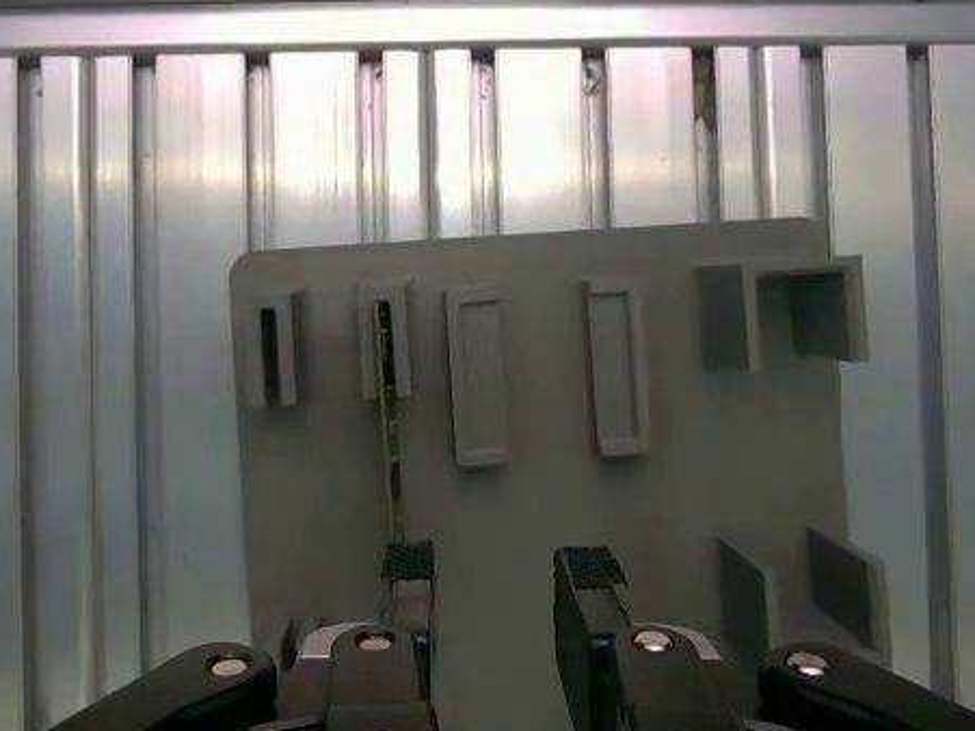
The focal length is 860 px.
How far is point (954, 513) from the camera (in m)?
0.304
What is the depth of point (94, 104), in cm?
30.2
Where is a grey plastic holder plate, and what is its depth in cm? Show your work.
Position in the image: (565, 414)
Opposite edges: (244, 512), (842, 476)
Size in the image = √((842 − 244)² + (512 − 476)²) = 599 px
Actual size ≈ 20.6 cm
Distance from the camera = focal length × actual size ÷ size in the image = 860 × 20.6 ÷ 599 = 29.6 cm
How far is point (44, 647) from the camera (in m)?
0.292
